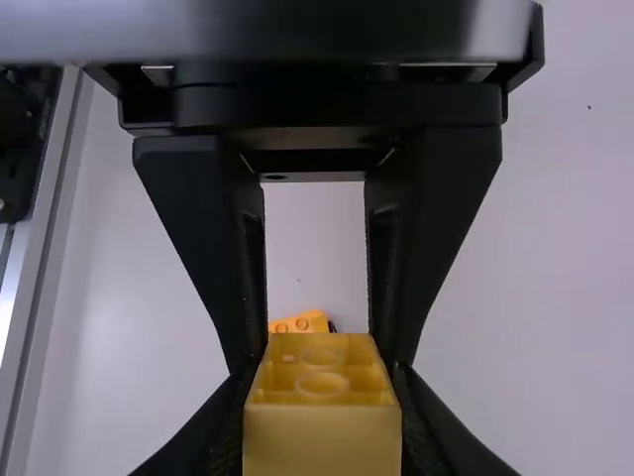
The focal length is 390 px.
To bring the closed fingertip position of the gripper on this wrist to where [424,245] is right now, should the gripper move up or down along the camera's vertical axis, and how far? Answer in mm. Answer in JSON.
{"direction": "up", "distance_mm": 34}

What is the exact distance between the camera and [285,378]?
0.093 meters

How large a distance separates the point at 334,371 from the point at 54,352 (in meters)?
0.338

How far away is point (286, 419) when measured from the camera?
0.074 m

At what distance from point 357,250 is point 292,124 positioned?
0.807ft

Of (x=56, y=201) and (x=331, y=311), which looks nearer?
(x=331, y=311)

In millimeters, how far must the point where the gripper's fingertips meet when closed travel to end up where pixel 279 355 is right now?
15

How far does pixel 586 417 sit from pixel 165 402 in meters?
0.304

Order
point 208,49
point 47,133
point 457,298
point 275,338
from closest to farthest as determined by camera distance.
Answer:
point 208,49 → point 275,338 → point 457,298 → point 47,133

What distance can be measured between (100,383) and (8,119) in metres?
0.242

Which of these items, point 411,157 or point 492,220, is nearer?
point 411,157

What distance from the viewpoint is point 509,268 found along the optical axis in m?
0.297

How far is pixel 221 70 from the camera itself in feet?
0.248

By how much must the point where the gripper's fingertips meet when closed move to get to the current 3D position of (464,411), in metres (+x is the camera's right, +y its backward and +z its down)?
(0.102, -0.176, 0.083)

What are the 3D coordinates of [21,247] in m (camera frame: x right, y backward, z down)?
(-0.262, -0.340, 0.004)

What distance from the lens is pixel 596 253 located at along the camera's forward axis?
29.1cm

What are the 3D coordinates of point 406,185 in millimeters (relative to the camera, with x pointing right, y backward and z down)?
(19, -85, -12)

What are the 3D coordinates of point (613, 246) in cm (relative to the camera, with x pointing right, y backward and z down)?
(22.3, -29.0, 0.3)

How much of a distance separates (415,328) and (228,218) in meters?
0.051

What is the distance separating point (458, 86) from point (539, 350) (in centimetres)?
26.0

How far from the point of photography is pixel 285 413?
0.242 ft

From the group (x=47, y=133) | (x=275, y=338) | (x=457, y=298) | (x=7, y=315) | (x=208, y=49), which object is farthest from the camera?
(x=47, y=133)

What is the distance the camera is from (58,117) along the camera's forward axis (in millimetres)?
381

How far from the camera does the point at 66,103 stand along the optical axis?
0.393 m

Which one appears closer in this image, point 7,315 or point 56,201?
point 7,315

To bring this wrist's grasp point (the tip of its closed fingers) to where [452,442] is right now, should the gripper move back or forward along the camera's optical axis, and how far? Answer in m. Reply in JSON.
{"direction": "back", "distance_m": 0.036}

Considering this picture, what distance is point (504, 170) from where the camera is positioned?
323 millimetres
